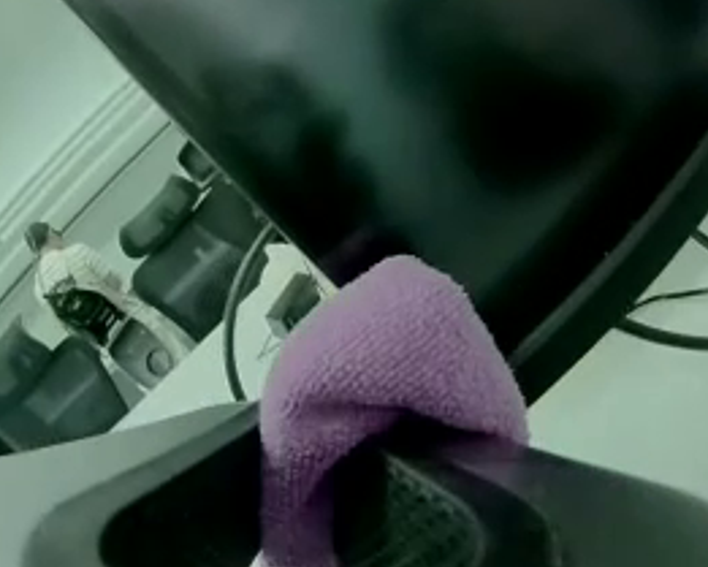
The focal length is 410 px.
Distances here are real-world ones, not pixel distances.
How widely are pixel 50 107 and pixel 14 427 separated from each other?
2744 mm

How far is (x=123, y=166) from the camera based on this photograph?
10.142 feet

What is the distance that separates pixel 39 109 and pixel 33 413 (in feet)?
9.048

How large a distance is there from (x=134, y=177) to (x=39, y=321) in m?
1.647

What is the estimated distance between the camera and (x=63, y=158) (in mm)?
2413

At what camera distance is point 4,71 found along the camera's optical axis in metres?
2.236

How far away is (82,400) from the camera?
996 mm

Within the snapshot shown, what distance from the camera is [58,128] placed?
8.421ft

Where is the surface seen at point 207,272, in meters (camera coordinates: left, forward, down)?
(0.533, 1.442, -0.030)

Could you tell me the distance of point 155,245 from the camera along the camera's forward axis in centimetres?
138.9

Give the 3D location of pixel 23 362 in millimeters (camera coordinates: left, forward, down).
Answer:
(910, 945, 258)

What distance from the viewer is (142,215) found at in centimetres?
138.0

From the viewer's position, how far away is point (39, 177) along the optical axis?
7.659 ft

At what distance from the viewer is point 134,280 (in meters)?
1.390

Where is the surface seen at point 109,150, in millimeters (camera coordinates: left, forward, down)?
(1994, 2867, -1044)
